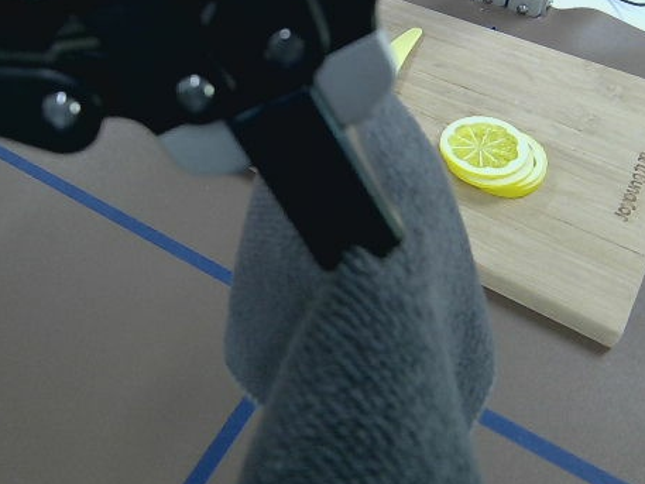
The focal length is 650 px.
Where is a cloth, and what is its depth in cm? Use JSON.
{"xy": [366, 359], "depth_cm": 12.0}
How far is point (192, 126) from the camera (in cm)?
10.7
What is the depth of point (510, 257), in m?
0.415
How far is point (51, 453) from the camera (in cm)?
36.3
